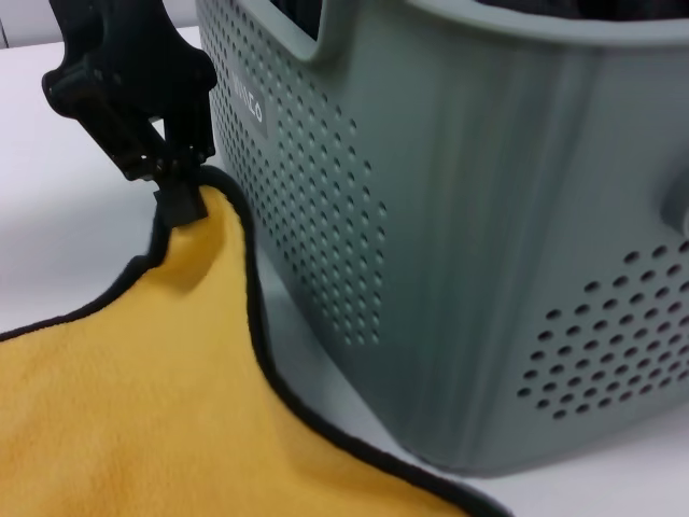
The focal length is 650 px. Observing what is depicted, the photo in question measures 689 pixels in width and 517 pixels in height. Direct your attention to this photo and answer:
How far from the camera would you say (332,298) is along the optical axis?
0.944 ft

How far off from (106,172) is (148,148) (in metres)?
0.20

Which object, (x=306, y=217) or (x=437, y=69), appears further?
(x=306, y=217)

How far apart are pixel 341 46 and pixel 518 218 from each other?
7.4 cm

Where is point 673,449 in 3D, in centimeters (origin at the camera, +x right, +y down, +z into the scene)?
(13.7, 8.1, 28.1)

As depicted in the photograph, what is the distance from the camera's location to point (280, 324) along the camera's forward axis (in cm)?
34.3

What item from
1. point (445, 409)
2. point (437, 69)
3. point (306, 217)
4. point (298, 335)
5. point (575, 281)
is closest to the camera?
point (437, 69)

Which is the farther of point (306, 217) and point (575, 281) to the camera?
point (306, 217)

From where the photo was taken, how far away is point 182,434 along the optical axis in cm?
27.1

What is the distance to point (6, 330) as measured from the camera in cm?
33.7

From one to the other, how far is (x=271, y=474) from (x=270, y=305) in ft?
0.39

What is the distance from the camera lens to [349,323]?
284 millimetres

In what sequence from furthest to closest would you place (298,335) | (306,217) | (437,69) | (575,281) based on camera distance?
(298,335)
(306,217)
(575,281)
(437,69)

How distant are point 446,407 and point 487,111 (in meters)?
0.12

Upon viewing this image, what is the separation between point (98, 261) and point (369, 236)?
0.21 metres

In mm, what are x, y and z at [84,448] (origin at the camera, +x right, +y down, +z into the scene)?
(-109, 77, 269)

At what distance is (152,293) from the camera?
33.0 cm

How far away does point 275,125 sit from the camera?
10.98 inches

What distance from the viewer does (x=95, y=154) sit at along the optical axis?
0.47 metres

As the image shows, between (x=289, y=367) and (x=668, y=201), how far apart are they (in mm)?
196

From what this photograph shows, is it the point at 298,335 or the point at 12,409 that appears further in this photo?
the point at 298,335

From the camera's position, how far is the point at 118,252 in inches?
15.19

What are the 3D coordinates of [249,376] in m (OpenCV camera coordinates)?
(-0.044, 0.050, 0.282)
